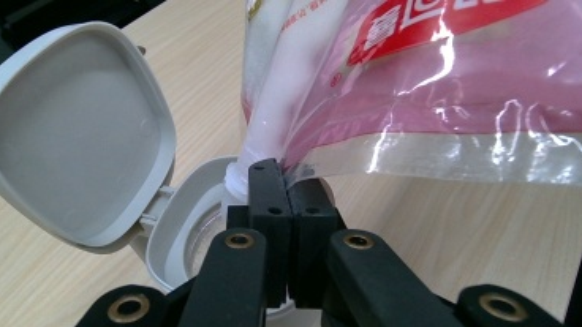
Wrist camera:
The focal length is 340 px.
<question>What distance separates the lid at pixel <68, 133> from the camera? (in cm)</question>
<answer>12.4</answer>
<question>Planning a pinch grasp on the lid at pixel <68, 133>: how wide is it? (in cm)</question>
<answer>7.5</answer>
